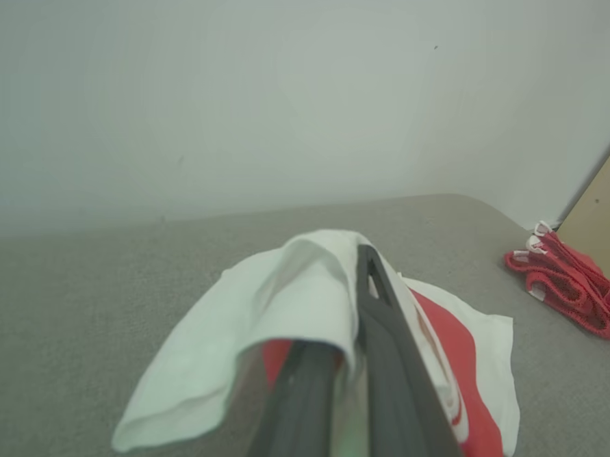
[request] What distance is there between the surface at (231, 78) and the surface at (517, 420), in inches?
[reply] ~18.6 in
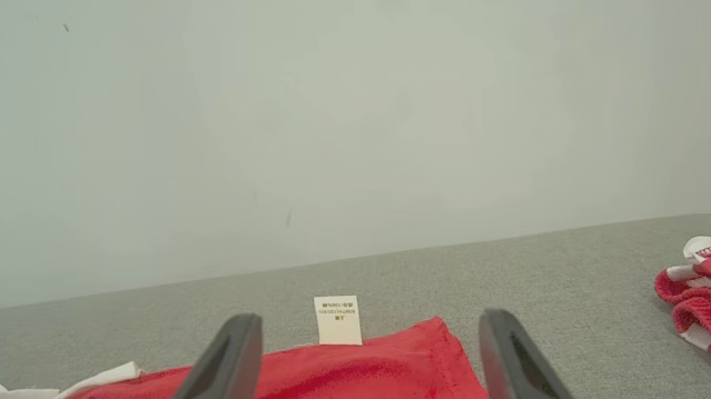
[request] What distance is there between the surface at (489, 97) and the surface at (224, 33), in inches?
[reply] ~11.5 in
